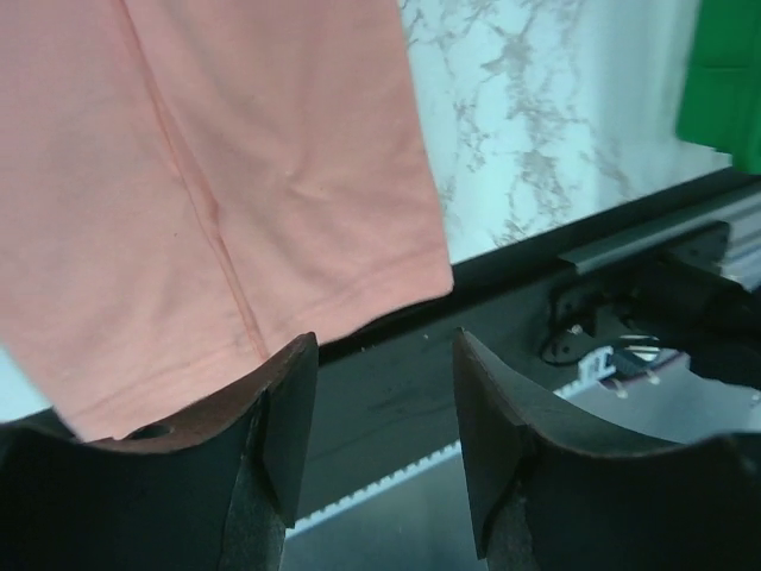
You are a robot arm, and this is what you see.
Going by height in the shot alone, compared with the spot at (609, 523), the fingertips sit higher.
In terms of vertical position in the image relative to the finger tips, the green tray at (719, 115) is further up.
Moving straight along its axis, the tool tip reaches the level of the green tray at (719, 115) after 20.3 cm.
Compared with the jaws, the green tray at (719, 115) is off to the right.
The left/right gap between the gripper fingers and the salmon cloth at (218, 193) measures 7.8 cm to the left.
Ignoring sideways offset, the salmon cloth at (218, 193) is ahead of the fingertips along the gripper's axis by 9.3 cm.
